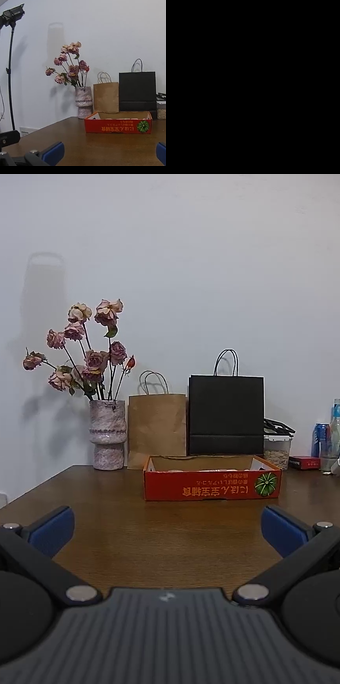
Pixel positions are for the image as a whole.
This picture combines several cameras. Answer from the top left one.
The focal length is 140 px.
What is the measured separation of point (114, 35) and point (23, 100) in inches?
45.30

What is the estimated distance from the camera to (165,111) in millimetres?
807

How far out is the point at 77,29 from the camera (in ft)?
4.068

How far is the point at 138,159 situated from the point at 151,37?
3.020 ft

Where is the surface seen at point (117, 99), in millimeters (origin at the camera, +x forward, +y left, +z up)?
(978, -242, -114)

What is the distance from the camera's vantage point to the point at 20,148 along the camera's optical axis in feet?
1.671

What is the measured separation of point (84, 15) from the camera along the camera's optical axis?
3.995 feet

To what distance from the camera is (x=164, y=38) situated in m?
0.917

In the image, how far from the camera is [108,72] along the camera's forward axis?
43.10 inches

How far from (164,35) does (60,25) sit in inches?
37.57

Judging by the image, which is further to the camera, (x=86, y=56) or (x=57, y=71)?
(x=57, y=71)

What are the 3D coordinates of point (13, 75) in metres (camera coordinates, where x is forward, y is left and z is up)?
(1.598, 0.857, 0.127)

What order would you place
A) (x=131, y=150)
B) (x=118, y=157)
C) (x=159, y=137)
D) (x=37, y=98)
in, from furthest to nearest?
1. (x=37, y=98)
2. (x=159, y=137)
3. (x=131, y=150)
4. (x=118, y=157)

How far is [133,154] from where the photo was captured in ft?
1.273

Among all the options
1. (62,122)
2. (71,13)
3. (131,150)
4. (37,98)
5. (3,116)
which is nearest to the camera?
(131,150)

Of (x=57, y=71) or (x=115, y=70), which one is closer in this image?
(x=115, y=70)

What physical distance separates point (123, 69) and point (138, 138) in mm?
627

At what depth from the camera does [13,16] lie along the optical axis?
42.52 inches

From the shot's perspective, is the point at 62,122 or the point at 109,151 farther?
the point at 62,122

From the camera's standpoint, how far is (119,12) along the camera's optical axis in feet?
3.545

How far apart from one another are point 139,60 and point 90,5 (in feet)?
2.318

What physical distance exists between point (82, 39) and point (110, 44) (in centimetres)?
25.8

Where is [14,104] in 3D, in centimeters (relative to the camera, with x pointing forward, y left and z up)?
(157.8, 84.3, -22.6)
